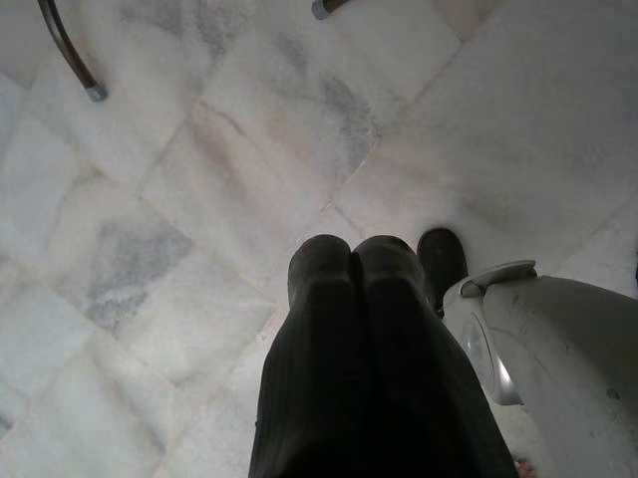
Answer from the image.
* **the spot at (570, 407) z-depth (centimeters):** 15.7
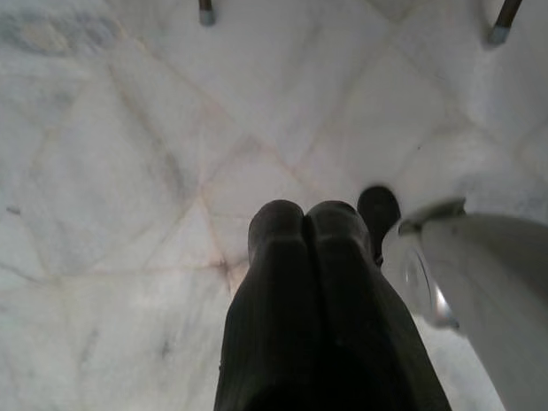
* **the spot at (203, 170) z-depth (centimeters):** 64.6
